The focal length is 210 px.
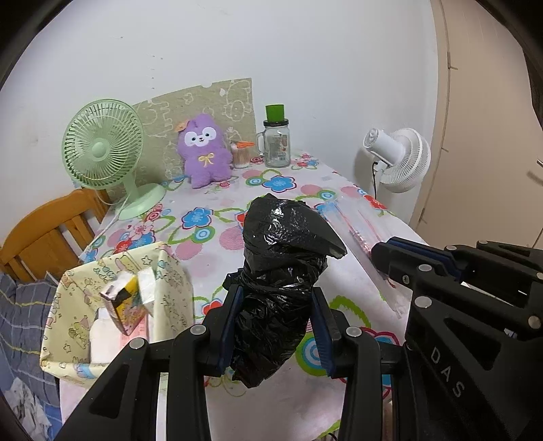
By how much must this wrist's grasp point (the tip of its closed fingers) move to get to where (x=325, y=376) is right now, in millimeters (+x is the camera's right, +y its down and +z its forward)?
(58, 119, 58)

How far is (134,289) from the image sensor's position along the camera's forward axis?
20.0 centimetres

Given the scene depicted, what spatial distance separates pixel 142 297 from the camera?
189 millimetres

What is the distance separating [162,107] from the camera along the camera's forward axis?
479mm

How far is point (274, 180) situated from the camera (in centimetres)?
53.5

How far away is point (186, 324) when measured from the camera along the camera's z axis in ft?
0.693

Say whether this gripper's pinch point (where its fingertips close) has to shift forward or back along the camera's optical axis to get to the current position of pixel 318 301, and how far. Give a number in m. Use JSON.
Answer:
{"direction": "back", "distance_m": 0.029}

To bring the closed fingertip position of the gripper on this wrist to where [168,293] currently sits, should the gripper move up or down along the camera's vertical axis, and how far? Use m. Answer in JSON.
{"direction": "down", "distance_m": 0.023}

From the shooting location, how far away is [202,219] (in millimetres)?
428

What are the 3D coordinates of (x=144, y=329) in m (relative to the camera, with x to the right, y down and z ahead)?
(-0.173, 0.124, 0.222)

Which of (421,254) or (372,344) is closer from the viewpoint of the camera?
(372,344)

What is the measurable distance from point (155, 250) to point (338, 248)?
0.706 ft

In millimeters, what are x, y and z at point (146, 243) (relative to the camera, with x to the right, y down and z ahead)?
(-271, 13, 386)

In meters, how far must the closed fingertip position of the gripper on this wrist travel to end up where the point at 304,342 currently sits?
0.134

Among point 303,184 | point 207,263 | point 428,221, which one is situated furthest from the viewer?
point 428,221

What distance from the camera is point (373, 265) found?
140 millimetres

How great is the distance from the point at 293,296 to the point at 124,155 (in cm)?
47.8

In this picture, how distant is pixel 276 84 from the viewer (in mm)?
560

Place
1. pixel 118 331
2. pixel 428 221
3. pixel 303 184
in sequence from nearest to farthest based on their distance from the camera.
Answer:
pixel 118 331 < pixel 303 184 < pixel 428 221

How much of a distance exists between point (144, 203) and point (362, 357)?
58.6cm

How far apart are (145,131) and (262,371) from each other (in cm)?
69.5

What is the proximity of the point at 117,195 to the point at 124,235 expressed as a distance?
11.12 inches

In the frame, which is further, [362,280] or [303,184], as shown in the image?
[303,184]

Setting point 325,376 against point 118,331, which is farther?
point 118,331

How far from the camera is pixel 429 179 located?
3.312ft

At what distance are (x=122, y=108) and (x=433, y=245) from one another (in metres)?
1.673

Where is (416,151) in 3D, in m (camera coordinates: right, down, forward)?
(0.535, -0.320, 0.598)
